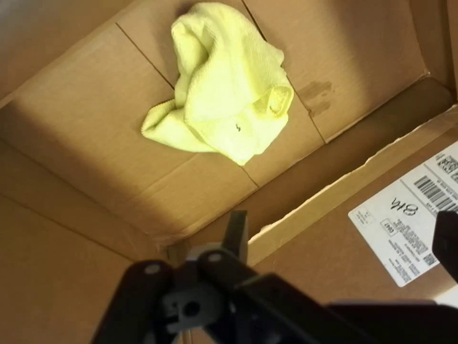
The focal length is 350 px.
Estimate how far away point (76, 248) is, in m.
0.371
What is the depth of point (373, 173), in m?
0.438
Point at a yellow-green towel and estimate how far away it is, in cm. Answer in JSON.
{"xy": [230, 88], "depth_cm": 37.9}
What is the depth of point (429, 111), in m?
0.461
